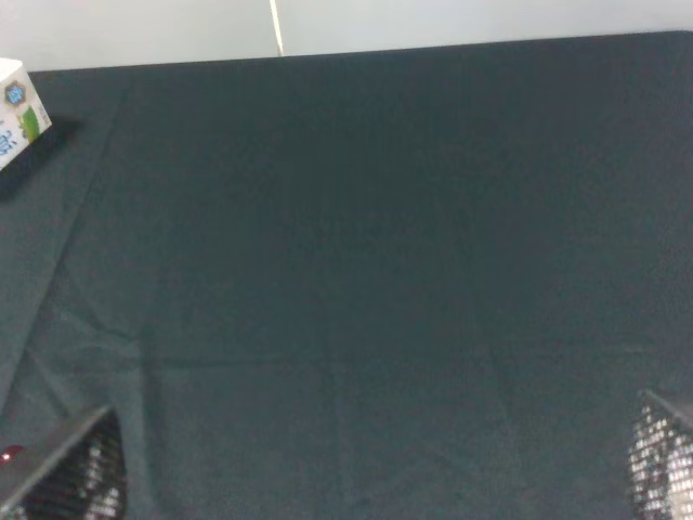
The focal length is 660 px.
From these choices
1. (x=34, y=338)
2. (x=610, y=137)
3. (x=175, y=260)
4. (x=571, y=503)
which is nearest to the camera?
(x=571, y=503)

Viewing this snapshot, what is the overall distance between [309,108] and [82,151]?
0.669ft

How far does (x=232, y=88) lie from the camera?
0.64 m

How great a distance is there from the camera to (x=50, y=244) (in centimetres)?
50.9

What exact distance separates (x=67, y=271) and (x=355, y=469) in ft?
0.86

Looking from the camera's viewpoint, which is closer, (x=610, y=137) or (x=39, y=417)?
(x=39, y=417)

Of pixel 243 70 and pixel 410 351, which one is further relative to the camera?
pixel 243 70

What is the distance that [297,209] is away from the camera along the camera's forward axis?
1.716 feet

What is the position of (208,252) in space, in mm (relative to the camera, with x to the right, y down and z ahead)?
(-105, -6, 496)

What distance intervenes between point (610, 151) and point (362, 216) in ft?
0.71

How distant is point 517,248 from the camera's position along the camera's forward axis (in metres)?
0.48

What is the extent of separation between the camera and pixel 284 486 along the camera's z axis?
37.5cm

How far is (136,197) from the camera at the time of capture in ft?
1.77

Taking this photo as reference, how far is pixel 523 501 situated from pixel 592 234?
21.3cm

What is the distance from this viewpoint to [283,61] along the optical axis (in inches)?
26.42

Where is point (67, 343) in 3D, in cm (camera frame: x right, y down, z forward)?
(-18.8, 5.5, 44.6)

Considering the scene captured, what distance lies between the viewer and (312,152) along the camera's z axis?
1.871 ft

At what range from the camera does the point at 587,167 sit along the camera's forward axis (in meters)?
0.54

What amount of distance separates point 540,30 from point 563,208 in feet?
0.84

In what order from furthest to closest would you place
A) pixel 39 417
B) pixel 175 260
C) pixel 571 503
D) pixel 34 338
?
pixel 175 260
pixel 34 338
pixel 39 417
pixel 571 503

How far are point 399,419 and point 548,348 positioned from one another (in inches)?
4.29

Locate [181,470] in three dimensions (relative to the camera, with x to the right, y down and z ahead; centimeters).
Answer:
(-9.7, 12.1, 38.4)

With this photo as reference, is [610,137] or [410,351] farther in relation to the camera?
[610,137]
